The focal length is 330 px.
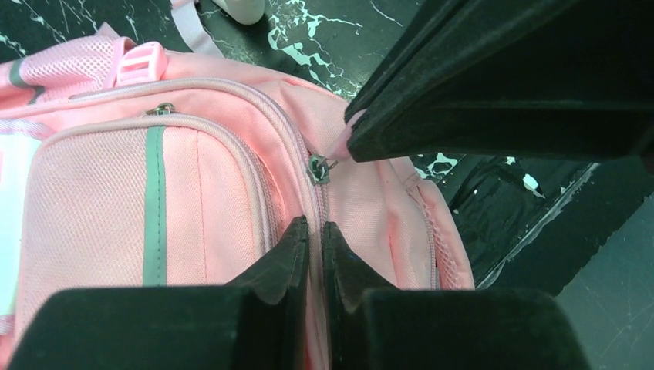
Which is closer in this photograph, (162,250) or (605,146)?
(605,146)

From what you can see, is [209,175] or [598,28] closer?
[598,28]

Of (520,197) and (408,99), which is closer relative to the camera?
(408,99)

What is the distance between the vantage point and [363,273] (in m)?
0.086

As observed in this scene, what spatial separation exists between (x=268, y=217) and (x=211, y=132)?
46mm

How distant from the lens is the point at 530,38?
0.069m

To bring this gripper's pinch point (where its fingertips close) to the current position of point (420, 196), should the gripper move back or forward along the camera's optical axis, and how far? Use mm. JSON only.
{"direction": "forward", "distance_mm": 24}

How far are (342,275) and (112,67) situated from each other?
209 millimetres

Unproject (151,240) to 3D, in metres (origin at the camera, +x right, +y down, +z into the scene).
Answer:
(-0.075, 0.023, 0.146)

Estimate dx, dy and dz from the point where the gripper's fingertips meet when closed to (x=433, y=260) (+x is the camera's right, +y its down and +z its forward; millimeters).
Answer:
(59, 18, 17)

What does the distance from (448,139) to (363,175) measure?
52 millimetres

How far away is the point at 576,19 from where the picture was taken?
0.216 feet

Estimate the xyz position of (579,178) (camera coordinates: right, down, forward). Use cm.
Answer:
(24.2, -0.9, 30.7)

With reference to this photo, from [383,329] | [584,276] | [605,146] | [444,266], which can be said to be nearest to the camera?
[383,329]

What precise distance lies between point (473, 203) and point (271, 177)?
0.761ft

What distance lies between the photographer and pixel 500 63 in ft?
0.249

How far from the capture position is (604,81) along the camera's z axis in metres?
0.075

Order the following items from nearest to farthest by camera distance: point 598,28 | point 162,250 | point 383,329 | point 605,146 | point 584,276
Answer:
point 383,329 < point 598,28 < point 605,146 < point 162,250 < point 584,276

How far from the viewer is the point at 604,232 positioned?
302 millimetres

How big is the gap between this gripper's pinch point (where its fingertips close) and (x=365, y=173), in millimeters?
34

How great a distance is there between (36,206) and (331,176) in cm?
14.3

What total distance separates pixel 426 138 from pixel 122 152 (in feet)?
0.436

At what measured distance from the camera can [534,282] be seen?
29.9 centimetres

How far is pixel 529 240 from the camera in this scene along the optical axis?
0.303 meters

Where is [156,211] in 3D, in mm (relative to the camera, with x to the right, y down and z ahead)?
(-73, 10, 147)

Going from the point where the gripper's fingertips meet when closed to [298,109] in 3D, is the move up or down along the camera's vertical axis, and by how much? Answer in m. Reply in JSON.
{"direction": "up", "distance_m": 0.054}

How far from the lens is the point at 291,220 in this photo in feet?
0.471
